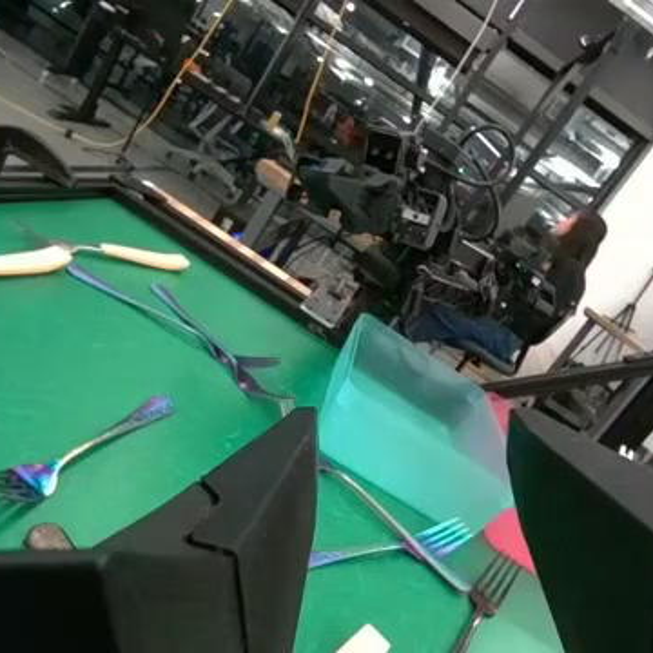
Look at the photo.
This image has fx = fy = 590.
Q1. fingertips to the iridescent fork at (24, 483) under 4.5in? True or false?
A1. false

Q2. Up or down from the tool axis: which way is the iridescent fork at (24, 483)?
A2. down

